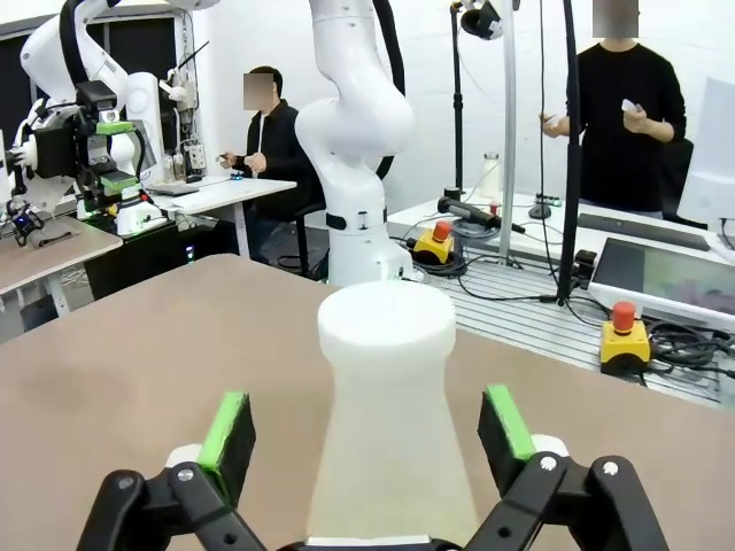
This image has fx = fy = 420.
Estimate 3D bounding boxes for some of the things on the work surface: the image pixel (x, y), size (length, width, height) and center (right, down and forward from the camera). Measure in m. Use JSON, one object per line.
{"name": "white translucent plastic bottle", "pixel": [392, 464], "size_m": [0.075, 0.052, 0.171], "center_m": [0.015, 0.094, 0.177]}

